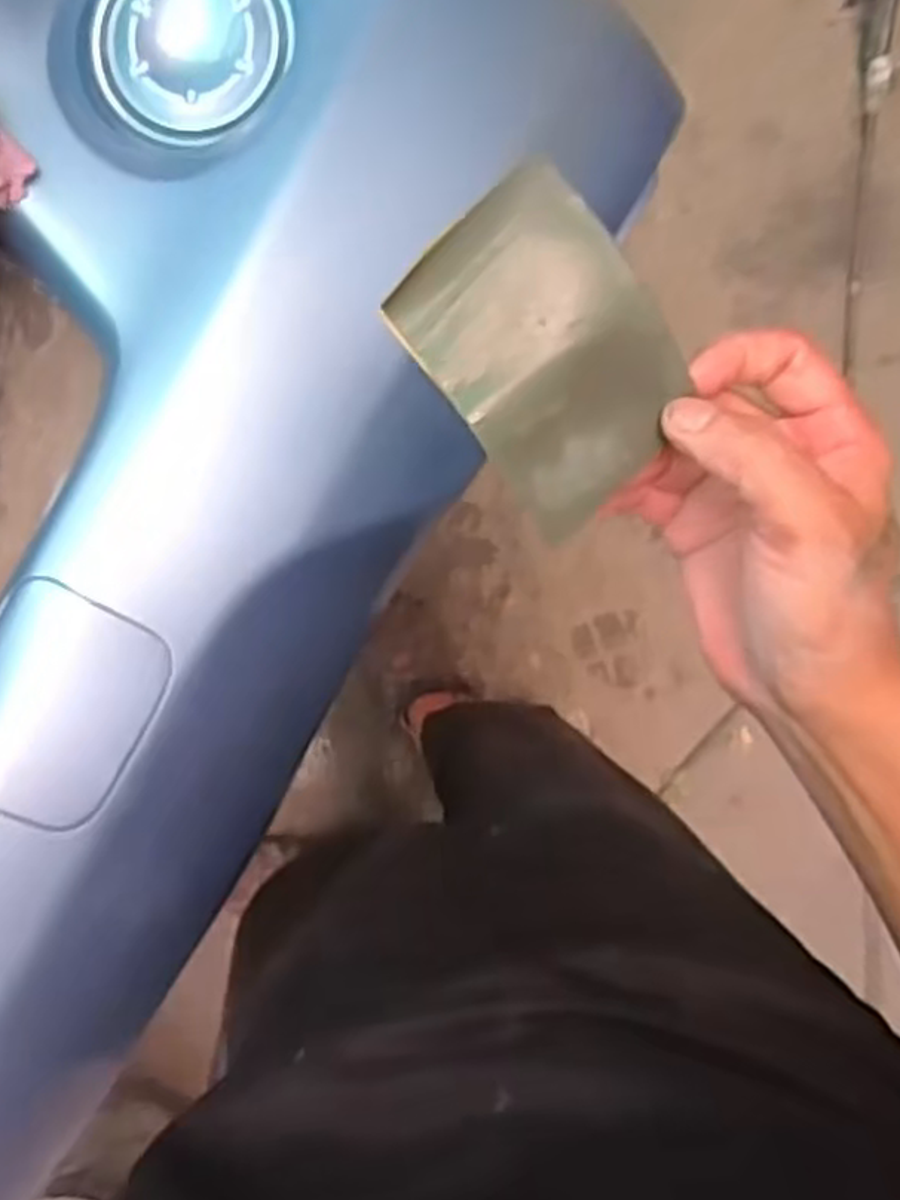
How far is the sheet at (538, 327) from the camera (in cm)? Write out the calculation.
Endpoints: (455, 223), (641, 471)
Real size ≈ 9.9 cm
Apparent size = √((641 − 455)² + (471 − 223)²) = 310 px
Focal length ≈ 1020 px
Depth = focal length × real size / apparent size = 1020 × 9.9 / 310 = 32.6 cm
